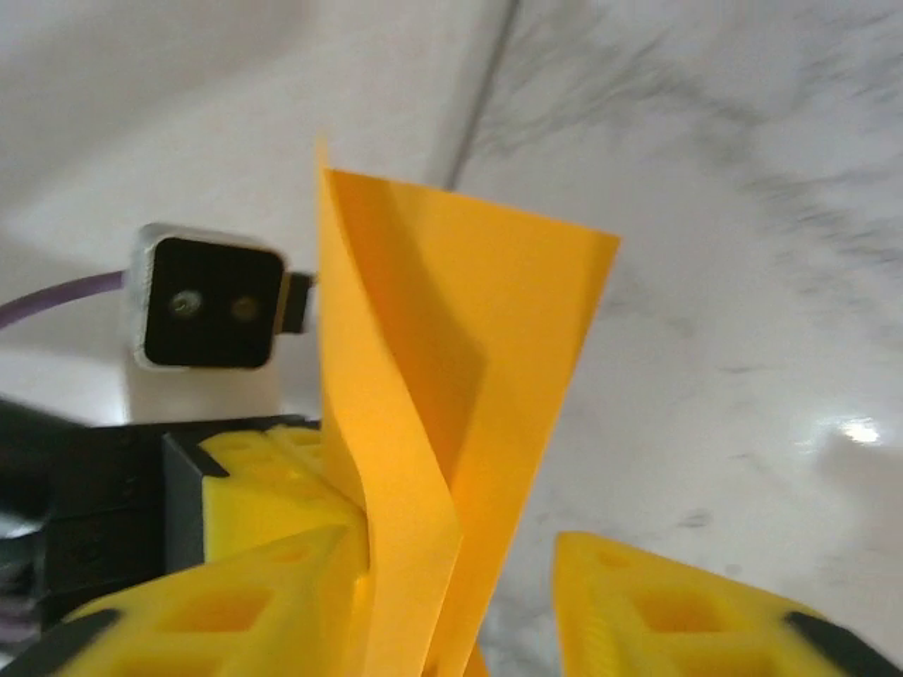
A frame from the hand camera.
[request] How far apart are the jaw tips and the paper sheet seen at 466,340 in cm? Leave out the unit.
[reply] 3.9
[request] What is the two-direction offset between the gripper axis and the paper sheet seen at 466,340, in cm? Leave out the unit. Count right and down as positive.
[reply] [0.2, -2.8]
